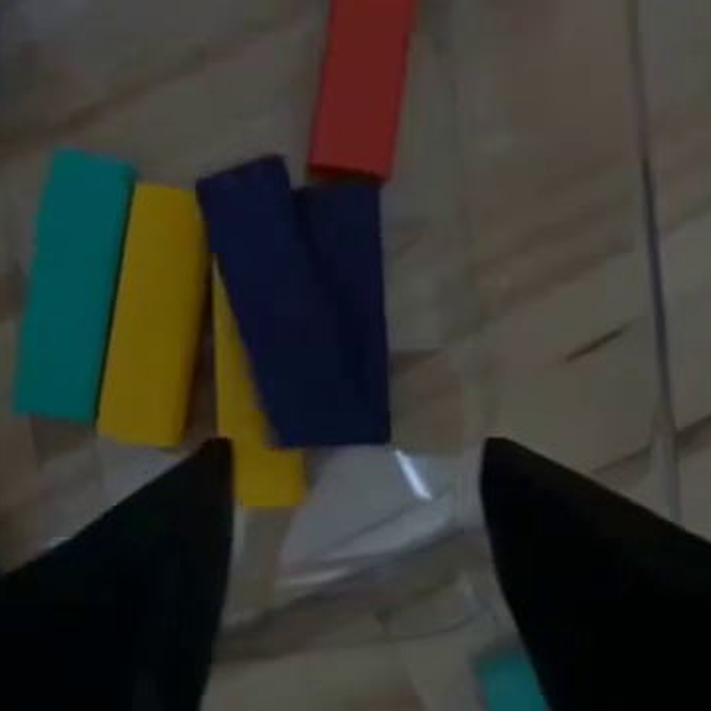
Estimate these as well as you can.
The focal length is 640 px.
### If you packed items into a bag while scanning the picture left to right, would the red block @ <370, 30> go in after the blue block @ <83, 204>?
yes

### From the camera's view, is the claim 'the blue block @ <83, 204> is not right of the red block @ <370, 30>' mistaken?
no

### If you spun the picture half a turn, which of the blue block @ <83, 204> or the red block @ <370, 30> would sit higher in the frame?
the blue block

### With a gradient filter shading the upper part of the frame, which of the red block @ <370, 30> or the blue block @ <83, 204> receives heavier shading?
the red block

